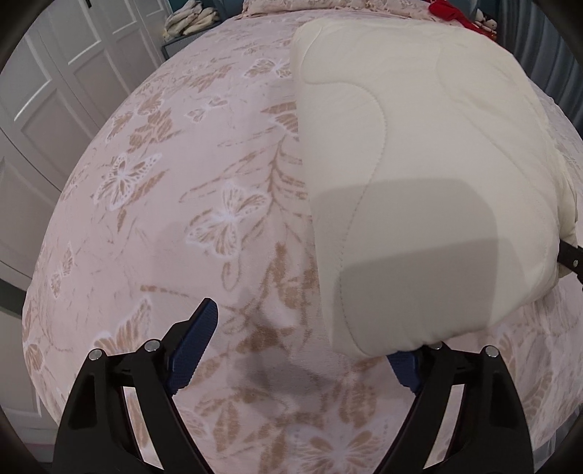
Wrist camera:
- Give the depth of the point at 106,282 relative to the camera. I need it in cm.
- 15.9 cm
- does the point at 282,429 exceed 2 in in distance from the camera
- Yep
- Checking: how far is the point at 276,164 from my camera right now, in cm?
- 19.5 cm
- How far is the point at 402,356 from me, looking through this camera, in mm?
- 74 mm
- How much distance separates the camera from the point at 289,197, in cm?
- 17.7 cm
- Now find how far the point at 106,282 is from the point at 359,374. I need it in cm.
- 22.8 cm
